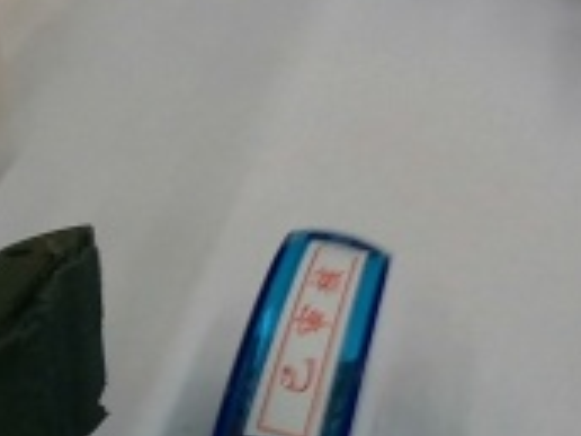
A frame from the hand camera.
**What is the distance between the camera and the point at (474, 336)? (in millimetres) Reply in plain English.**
The camera sees the point at (474, 336) at a depth of 184 millimetres.

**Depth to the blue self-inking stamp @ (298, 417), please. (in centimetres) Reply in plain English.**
The camera sees the blue self-inking stamp @ (298, 417) at a depth of 10.3 centimetres.

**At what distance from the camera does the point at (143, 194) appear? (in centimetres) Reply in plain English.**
Along the camera's viewing axis, the point at (143, 194) is 21.1 centimetres out.

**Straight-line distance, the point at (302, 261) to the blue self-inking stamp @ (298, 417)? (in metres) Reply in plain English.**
The 3D distance between the point at (302, 261) and the blue self-inking stamp @ (298, 417) comes to 0.028 metres.

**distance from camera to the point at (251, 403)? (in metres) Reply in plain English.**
The distance between the lens and the point at (251, 403) is 0.104 metres.

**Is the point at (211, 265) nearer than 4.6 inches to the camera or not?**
No.

